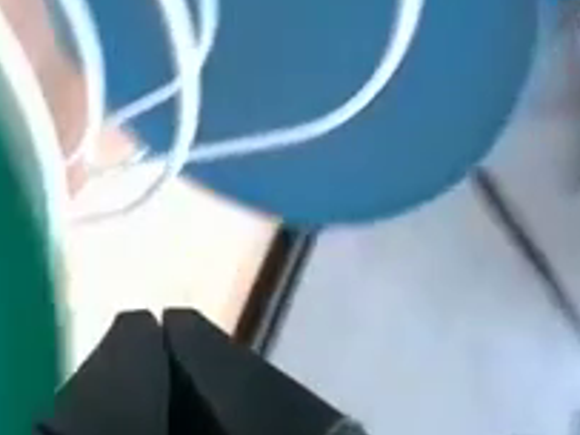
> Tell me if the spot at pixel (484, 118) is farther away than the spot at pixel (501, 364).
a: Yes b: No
b
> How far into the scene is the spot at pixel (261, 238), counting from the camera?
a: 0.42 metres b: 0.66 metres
b
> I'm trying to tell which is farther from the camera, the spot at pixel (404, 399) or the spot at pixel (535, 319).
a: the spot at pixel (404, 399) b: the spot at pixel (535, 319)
b
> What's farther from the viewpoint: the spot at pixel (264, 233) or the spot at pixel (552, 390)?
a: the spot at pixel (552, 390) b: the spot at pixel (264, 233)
a
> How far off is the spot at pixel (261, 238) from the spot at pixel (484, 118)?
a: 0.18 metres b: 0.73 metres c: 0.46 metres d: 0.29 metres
d
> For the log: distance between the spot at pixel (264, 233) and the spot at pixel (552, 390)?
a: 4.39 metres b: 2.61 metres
b
